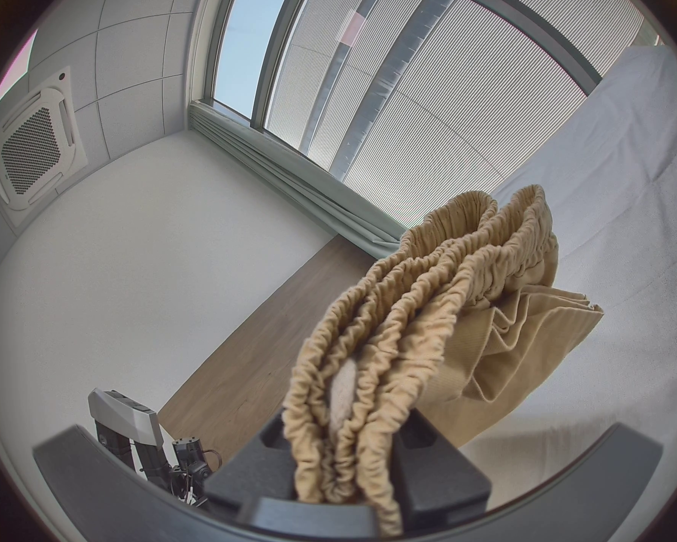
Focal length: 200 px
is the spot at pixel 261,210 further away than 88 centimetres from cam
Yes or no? yes
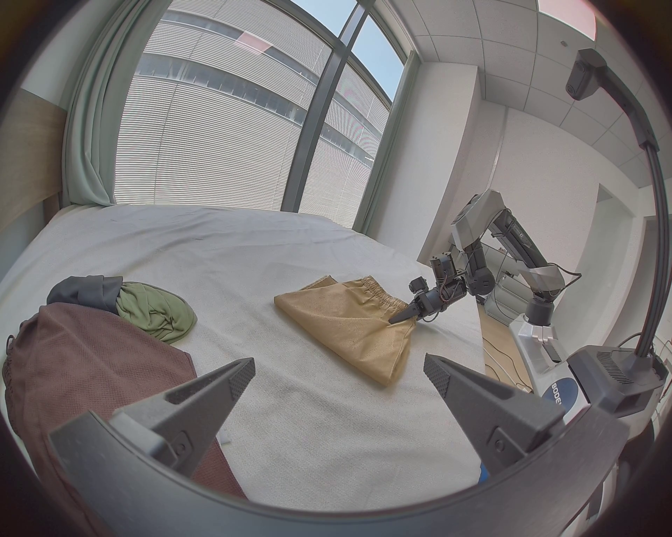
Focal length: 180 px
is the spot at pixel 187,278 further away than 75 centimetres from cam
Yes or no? no
